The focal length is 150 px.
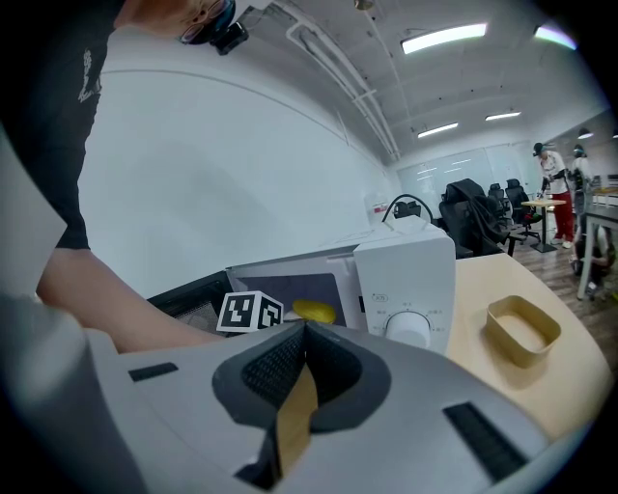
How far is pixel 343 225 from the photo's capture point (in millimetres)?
1218

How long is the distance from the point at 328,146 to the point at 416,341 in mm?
1603

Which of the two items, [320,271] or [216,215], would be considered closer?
[320,271]

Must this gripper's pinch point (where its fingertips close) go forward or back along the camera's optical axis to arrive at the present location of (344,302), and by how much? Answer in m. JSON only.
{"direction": "forward", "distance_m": 0.064}

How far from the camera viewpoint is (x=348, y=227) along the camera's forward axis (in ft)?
4.197

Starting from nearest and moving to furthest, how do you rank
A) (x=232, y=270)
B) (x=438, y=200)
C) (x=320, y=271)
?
(x=320, y=271), (x=232, y=270), (x=438, y=200)

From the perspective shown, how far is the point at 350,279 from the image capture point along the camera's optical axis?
15.8 cm

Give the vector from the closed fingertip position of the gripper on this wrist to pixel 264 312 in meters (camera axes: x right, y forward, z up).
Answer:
(-0.060, 0.097, -0.043)

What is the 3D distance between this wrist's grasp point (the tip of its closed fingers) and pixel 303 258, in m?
0.093

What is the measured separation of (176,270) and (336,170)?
4.645ft

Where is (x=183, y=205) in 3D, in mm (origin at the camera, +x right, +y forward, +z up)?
(-442, 412, 150)

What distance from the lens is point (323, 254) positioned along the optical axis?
171 mm

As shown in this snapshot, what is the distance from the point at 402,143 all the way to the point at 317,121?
12.656 ft

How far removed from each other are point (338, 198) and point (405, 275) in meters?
1.233

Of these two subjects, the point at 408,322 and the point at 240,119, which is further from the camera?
the point at 240,119

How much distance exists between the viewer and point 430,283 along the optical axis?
88 mm

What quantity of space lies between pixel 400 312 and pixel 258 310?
0.588ft

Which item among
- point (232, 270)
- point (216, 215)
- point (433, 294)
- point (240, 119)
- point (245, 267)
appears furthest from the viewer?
point (240, 119)

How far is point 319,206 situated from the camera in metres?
0.997

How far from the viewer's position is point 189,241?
0.421 metres

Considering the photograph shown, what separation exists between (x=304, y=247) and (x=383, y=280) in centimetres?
73.8

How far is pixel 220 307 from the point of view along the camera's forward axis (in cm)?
31.1

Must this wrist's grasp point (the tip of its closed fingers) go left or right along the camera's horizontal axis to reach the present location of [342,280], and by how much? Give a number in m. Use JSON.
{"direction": "right", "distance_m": 0.046}

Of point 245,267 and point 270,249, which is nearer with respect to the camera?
point 245,267

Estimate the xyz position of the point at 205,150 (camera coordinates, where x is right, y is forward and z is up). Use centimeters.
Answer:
(-43.7, 46.8, 41.5)

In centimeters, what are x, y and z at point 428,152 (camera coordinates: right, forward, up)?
(337.1, 298.8, 269.9)

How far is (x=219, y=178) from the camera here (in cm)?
51.8
